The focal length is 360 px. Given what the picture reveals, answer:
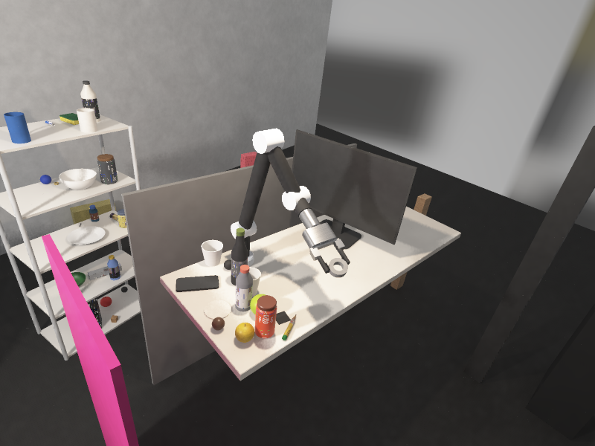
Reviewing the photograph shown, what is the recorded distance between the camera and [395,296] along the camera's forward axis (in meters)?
2.814

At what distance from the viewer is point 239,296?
1204mm

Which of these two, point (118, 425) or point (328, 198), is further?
point (328, 198)

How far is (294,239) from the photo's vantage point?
5.445 ft

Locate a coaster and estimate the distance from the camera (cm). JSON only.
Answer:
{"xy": [217, 309], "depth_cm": 122.8}

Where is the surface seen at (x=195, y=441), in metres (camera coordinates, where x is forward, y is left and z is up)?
(1.736, 0.493, -1.063)

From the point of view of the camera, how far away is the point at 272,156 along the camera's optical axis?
3.739 ft

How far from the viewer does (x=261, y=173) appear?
1193mm

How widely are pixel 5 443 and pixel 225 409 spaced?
994 millimetres

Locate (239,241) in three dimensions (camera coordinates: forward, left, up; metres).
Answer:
(1.262, 0.203, -0.067)

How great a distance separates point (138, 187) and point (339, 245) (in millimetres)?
1384

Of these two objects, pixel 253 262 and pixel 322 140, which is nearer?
pixel 253 262

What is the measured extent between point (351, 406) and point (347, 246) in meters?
0.971

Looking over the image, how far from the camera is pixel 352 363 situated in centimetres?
222.7

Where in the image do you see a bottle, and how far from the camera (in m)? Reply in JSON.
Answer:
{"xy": [238, 254], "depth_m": 1.275}

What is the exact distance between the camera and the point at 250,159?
2862 mm

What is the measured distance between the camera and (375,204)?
1537 mm

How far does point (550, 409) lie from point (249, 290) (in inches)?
75.46

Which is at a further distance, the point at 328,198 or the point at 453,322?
the point at 453,322
